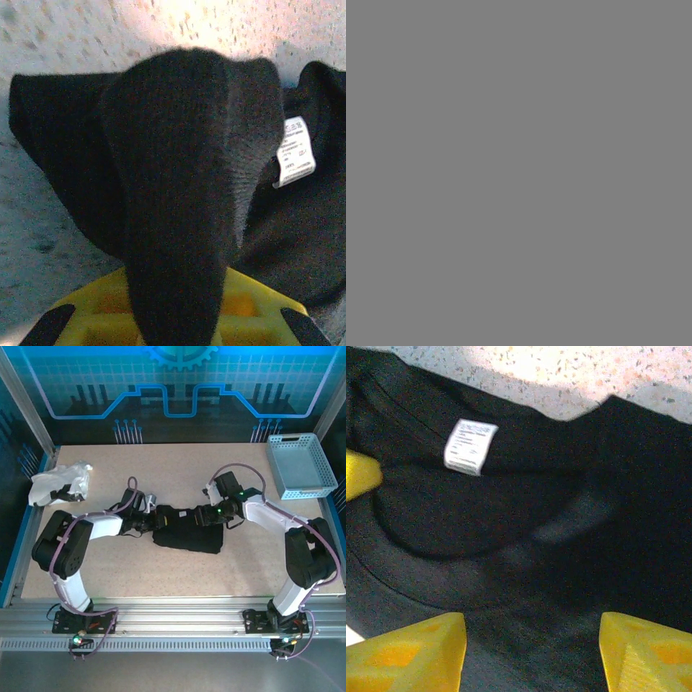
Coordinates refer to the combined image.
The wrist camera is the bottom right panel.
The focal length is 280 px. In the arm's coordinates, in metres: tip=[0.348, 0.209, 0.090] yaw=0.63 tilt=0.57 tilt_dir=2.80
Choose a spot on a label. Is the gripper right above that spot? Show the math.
Label: at (470, 445)
Where the gripper would land: (570, 586)
Error right in the picture ≈ -0.051 m
Error up in the picture ≈ 0.077 m
Picture right, in the arm's axes = (cos(yaw), sin(yaw)) = (cos(0.63), sin(0.63)) = (0.808, 0.589)
Picture up, in the arm's axes = (-sin(yaw), cos(yaw)) = (-0.589, 0.808)
Move = error right · picture right + error up · picture up = -0.051 · (0.808, 0.589) + 0.077 · (-0.589, 0.808) = (-0.087, 0.032) m
New position = tip + move = (0.348, 0.209) + (-0.087, 0.032) = (0.261, 0.241) m
Length of the move = √((-0.087)² + 0.032²) = 0.093 m
Lined up (within 0.02 m)? 0.093 ≥ 0.02, so no
